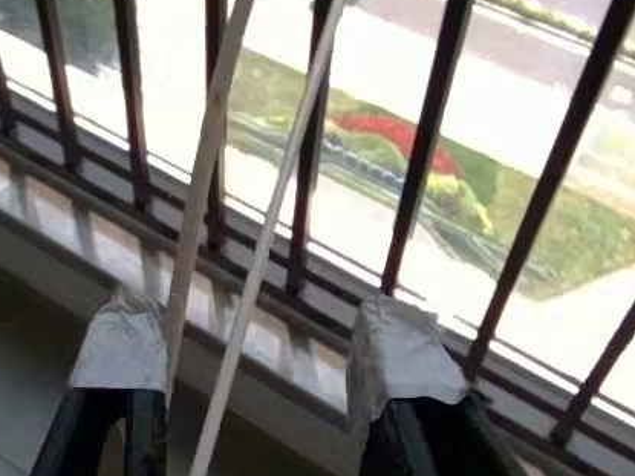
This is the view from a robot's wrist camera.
Q1. Which one is closer up, the spot at pixel (305, 16) or the spot at pixel (599, 394)?
(A) the spot at pixel (599, 394)
(B) the spot at pixel (305, 16)
A1. (B) the spot at pixel (305, 16)

Q2. How much more distant than the spot at pixel (430, 20) is the spot at pixel (66, 149)?
(A) 0.46 m
(B) 0.90 m
(C) 1.77 m
A2. (A) 0.46 m

Q3. Report the depth value at the spot at pixel (106, 69).
(A) 0.63 m
(B) 1.29 m
(C) 0.31 m
A3. (B) 1.29 m

Q4. If I'm looking through this camera, how far away is the spot at pixel (244, 143)?
(A) 1.23 m
(B) 2.85 m
(C) 1.87 m
(D) 4.33 m
A4. (A) 1.23 m

Q5. Straight-line distance, the spot at pixel (66, 149) to the spot at pixel (305, 16)?
(A) 0.74 m
(B) 0.52 m
A5. (B) 0.52 m

